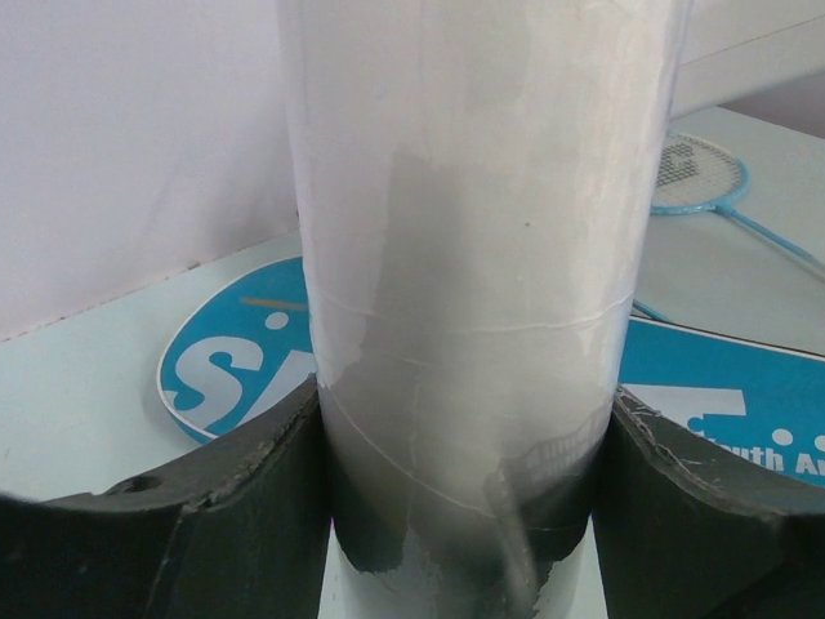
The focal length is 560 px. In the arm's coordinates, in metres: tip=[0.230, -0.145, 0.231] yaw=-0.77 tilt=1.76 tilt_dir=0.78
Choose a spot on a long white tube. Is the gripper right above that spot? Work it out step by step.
Long white tube: pixel (478, 108)
Going straight down, the gripper lands: below the image
Gap right in the image ≈ 0.011 m
Gap up in the image ≈ -0.036 m, ignoring height (the point only appears above the landing spot because of the viewpoint)
Image right, in the arm's axes = (cos(yaw), sin(yaw)) = (cos(-0.77), sin(-0.77)) = (0.718, -0.696)
Image up, in the arm's axes = (-sin(yaw), cos(yaw)) = (0.696, 0.718)
Move = gap right · image right + gap up · image up = 0.011 · (0.718, -0.696) + (-0.036) · (0.696, 0.718) = (-0.017, -0.034) m
Target = tip + move = (0.230, -0.145) + (-0.017, -0.034) = (0.213, -0.179) m
Distance to move = √((-0.017)² + (-0.034)²) = 0.038 m
Lined up (within 0.02 m)? 0.038 ≥ 0.02, so no
